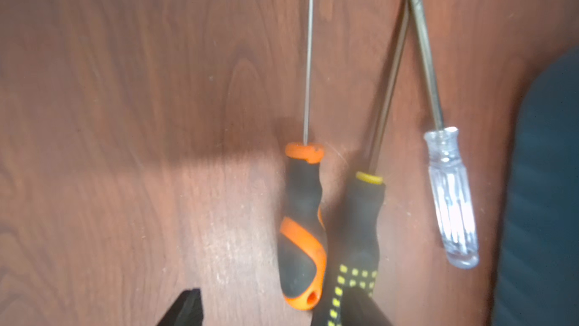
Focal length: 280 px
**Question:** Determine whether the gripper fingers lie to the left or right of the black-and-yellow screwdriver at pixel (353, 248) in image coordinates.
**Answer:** left

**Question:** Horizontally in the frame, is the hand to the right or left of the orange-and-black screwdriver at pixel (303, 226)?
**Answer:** left

